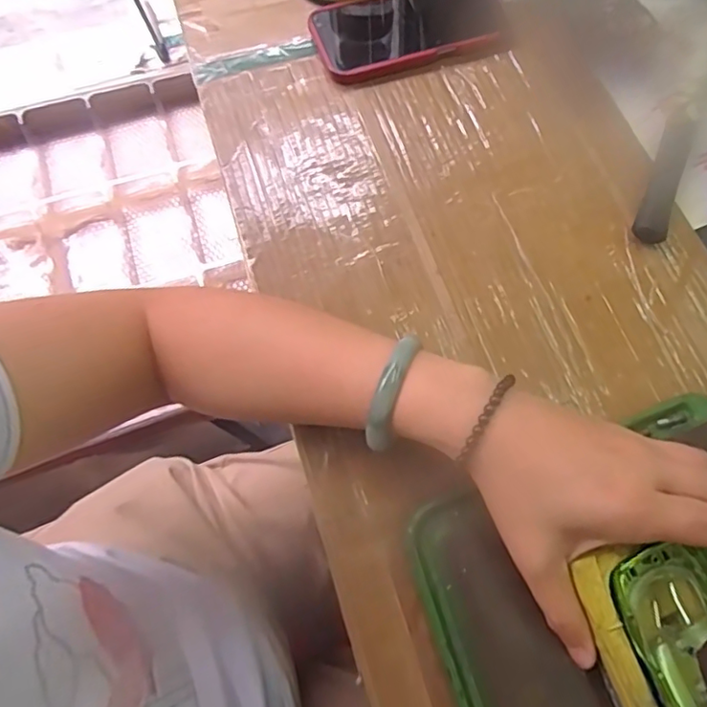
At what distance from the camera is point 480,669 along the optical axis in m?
0.307

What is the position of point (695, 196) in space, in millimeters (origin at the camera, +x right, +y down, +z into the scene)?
(263, -120, 388)

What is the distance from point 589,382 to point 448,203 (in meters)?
0.162

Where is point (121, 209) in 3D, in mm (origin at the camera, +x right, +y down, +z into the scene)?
(-290, -193, 762)

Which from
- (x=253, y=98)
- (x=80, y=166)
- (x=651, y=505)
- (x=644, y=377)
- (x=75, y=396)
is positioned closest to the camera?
(x=651, y=505)

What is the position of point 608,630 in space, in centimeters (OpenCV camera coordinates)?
(11.7, 12.1, 26.2)

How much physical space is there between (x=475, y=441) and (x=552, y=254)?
179 millimetres

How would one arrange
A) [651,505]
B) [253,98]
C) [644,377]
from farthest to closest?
1. [253,98]
2. [644,377]
3. [651,505]

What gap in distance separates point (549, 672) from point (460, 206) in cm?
28.5

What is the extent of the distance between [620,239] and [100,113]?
0.716 meters

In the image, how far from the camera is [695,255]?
0.383m

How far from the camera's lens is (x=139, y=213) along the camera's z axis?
76.6 centimetres

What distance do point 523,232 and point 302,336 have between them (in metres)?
0.184

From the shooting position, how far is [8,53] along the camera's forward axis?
1495mm

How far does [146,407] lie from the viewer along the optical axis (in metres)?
0.383

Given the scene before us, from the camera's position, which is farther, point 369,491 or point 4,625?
point 369,491

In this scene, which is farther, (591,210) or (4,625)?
(591,210)

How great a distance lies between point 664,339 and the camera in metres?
0.367

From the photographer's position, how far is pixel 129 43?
4.826 ft

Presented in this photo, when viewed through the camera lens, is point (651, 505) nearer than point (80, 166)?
Yes

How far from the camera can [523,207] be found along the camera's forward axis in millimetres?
399

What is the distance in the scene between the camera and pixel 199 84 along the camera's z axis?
0.454m

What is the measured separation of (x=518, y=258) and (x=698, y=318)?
0.133 metres
